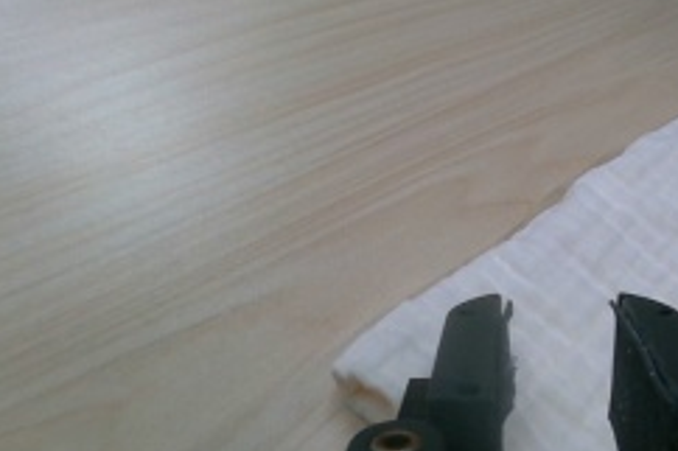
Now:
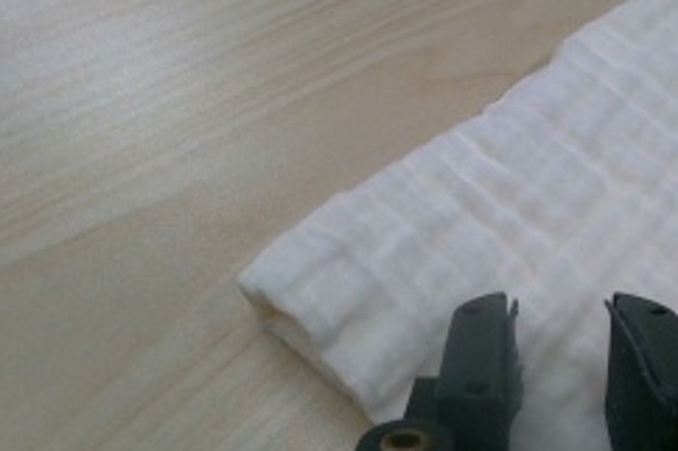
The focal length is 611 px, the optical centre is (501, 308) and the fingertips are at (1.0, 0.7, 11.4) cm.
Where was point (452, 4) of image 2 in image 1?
[483, 140]
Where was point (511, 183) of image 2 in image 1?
[536, 296]
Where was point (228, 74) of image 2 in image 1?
[306, 194]
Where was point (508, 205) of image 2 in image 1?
[534, 312]
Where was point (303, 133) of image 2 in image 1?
[368, 246]
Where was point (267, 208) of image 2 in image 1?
[343, 309]
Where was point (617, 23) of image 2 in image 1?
[617, 171]
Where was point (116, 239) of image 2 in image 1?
[226, 328]
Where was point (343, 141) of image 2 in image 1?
[400, 254]
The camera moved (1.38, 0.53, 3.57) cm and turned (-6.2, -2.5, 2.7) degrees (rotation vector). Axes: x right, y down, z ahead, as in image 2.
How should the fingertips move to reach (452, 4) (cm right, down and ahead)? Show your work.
Same point in image 1: (483, 140)
Lens distortion: small
With the camera's turn undone = (483, 140) rotated by (6.2, 2.5, -2.7) degrees = (500, 67)
Parallax in y = 67 - 4 = 63 px
Pixels from centre = 67 - 308 = -241 px
Depth = (focal length × move down - pixels from centre × move ahead) / parallax = (611 × 0.53 - (-241) × 3.57) / 63 = (323.83 - (-860.37)) / 63 = 1184.2 / 63 = 18.8 cm
Right of the camera = (x - centre x) × depth / focal length = (452 - 501) × 18.8 / 611 = -1.5 cm
Down from the camera = (y - centre y) × depth / focal length = (4 - 308) × 18.8 / 611 = -9.4 cm
From the fingertips = (right, down, depth) - fingertips = (-1.5, -9.4, 18.8) - (1.0, 0.7, 11.4) = (-2.5, -10.1, 7.4) cm
Between the fingers? no
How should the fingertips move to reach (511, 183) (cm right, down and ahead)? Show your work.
Same point in image 1: (536, 296)
Lens distortion: small
With the camera's turn undone = (536, 296) rotated by (6.2, 2.5, -2.7) degrees = (561, 227)
Parallax in x = 561 - 511 = 50 px
Pixels from centre = 561 - 501 = 60 px
Depth = (focal length × move right - pixels from centre × move ahead) / parallax = (611 × 1.38 - 60 × 3.57) / 50 = (843.18 - 214.2) / 50 = 628.98 / 50 = 12.6 cm
Right of the camera = (x - centre x) × depth / focal length = (511 - 501) × 12.6 / 611 = 0.2 cm
Down from the camera = (y - centre y) × depth / focal length = (183 - 308) × 12.6 / 611 = -2.6 cm
From the fingertips = (right, down, depth) - fingertips = (0.2, -2.6, 12.6) - (1.0, 0.7, 11.4) = (-0.8, -3.3, 1.2) cm
Between the fingers? no
